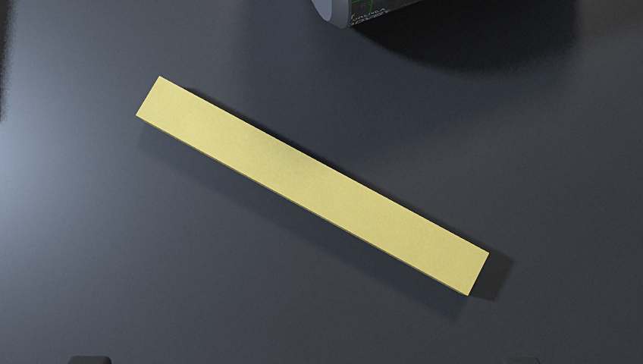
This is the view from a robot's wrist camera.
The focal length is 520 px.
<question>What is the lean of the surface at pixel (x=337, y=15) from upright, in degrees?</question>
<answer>3</answer>
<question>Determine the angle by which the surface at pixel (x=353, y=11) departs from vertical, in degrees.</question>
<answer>4</answer>
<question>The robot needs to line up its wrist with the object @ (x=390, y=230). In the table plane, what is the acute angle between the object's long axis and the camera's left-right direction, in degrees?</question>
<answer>29</answer>
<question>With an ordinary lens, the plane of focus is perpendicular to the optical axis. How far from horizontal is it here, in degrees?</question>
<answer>7</answer>
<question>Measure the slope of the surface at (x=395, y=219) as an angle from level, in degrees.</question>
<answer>0</answer>
